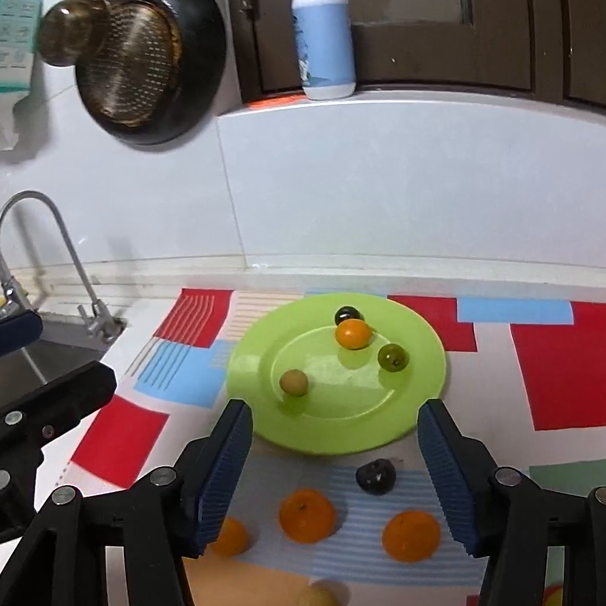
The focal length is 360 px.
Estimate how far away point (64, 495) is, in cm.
5.8
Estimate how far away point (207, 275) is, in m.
0.475
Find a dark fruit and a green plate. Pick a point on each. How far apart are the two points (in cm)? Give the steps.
Dark fruit: at (376, 478), depth ≈ 24.3 cm
Green plate: at (353, 407), depth ≈ 32.3 cm
Offset in the image plane ≈ 3.7 cm
Depth offset = 32.3 − 24.3 = 8.0 cm
Total distance = √(offset in the image plane² + depth offset²) = √(3.7² + 8.0²) = 8.8 cm
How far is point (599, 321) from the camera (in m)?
0.366
